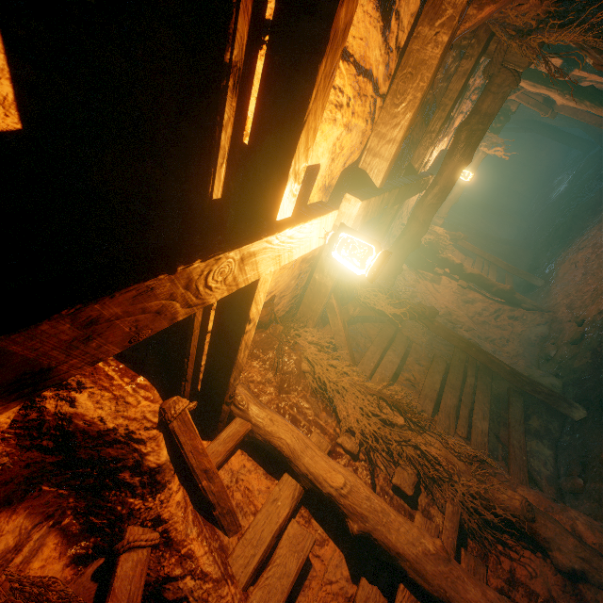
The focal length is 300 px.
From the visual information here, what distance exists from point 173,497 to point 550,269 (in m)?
11.9

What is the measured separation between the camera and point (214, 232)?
1.35 m

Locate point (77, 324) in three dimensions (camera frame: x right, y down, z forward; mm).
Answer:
(-628, 65, 846)

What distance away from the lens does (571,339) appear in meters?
6.08

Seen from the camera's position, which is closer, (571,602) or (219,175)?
(219,175)

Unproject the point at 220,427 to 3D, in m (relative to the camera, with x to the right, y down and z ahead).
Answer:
(-0.79, 1.22, 2.93)

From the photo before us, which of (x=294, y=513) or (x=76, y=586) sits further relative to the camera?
(x=294, y=513)

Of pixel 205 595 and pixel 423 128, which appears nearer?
pixel 205 595

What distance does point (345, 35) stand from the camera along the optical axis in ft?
3.99

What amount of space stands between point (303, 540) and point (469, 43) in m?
5.52

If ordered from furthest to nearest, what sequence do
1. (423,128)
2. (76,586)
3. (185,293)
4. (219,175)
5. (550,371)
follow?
(550,371) → (423,128) → (76,586) → (219,175) → (185,293)

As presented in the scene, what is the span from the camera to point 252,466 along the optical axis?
3.07 m

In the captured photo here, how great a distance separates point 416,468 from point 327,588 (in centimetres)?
150

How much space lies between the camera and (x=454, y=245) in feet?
36.9

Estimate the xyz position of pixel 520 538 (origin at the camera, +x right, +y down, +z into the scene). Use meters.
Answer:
(2.35, 2.54, 3.23)

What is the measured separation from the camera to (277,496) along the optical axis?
2.76 meters

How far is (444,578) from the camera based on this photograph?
247 cm

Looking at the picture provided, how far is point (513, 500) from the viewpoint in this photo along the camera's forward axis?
3.12 meters

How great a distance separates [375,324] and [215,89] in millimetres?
5382

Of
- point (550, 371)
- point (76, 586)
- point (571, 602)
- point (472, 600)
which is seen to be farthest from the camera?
point (550, 371)

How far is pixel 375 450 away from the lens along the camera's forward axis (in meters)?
3.66

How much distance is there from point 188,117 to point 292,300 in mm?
3072

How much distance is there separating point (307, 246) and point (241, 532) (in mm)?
2492
